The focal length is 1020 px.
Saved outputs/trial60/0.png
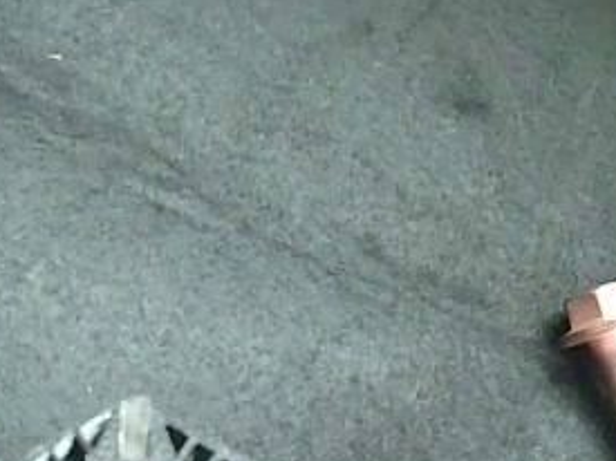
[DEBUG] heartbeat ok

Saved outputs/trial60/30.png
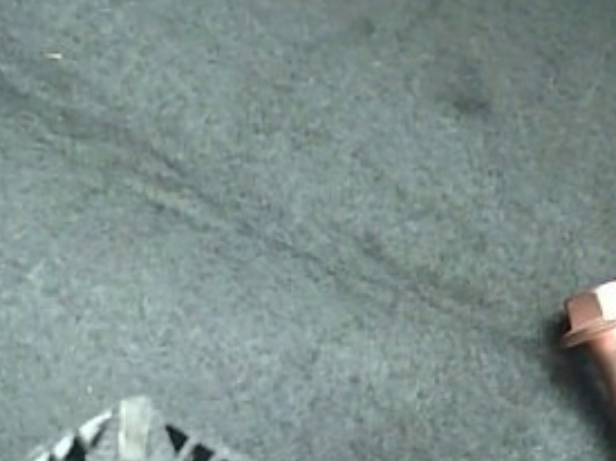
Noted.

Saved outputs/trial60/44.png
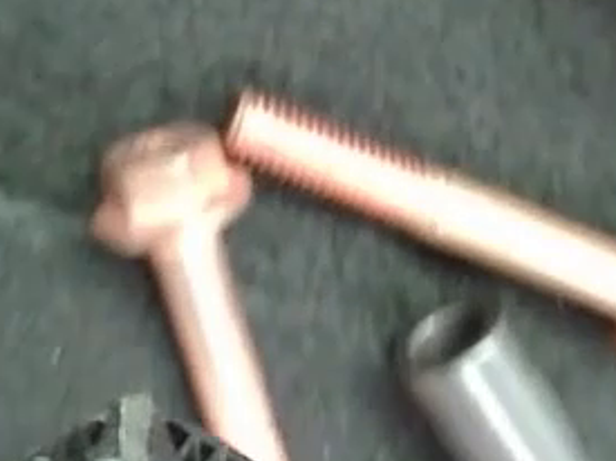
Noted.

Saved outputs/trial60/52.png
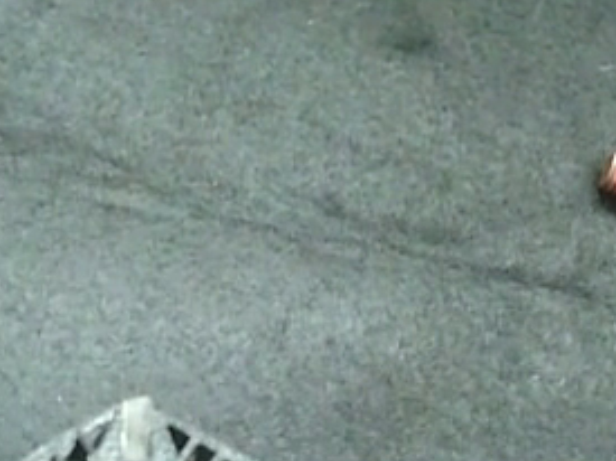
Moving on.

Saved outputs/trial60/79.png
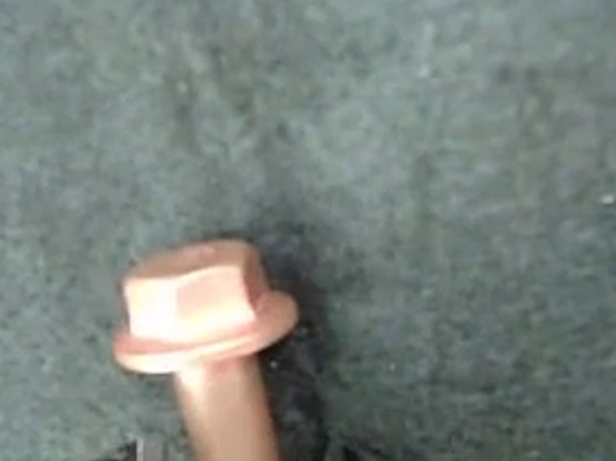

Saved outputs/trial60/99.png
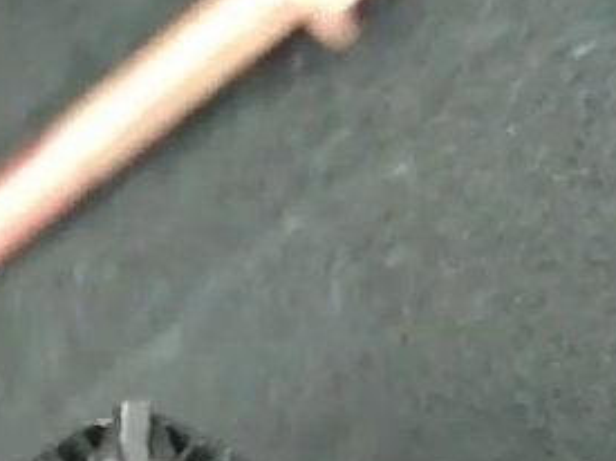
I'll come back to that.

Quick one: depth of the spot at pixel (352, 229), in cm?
13.2 cm.

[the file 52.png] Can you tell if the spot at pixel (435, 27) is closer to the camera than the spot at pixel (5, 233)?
No.

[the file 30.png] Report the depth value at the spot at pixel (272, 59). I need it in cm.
21.8 cm.

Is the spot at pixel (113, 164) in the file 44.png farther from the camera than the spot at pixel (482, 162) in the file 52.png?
No.

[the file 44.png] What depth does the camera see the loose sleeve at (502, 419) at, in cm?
12.9 cm.

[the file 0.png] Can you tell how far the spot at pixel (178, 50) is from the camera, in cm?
21.0 cm.

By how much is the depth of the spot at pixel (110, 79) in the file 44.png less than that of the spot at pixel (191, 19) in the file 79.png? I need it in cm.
2.4 cm.

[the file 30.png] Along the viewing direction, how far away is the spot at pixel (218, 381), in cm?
18.1 cm.

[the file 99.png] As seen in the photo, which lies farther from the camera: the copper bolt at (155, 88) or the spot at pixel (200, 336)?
The spot at pixel (200, 336).

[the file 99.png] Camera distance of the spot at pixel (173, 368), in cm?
14.0 cm.

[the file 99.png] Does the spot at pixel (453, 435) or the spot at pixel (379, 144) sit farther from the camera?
The spot at pixel (453, 435).

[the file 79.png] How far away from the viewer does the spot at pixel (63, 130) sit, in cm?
15.5 cm.

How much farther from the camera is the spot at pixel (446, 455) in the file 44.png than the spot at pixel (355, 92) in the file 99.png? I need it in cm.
2.0 cm.

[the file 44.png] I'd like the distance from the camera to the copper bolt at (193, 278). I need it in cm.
12.2 cm.

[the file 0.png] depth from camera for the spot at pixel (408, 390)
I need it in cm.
19.5 cm.

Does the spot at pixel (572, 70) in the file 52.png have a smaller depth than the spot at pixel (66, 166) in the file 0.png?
No.

